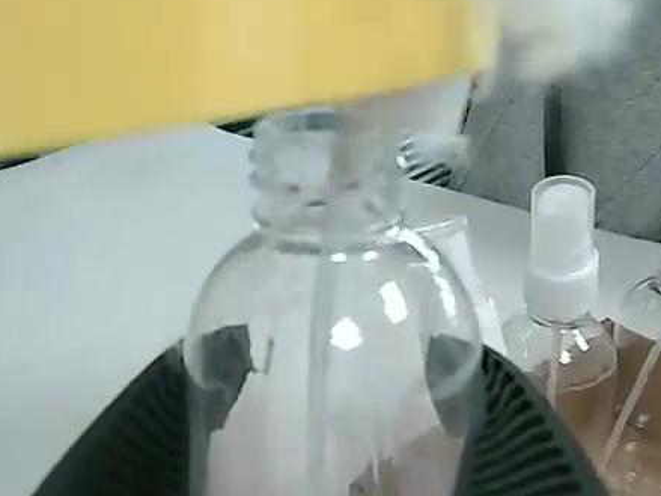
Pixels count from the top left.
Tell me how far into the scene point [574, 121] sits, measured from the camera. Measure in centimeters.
50
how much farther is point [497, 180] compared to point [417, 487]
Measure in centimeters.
47
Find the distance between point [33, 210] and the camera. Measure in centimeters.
63
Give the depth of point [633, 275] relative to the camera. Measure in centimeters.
48
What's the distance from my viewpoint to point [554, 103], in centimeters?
51
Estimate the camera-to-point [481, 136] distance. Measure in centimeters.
57
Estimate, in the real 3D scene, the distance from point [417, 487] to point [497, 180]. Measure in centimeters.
49
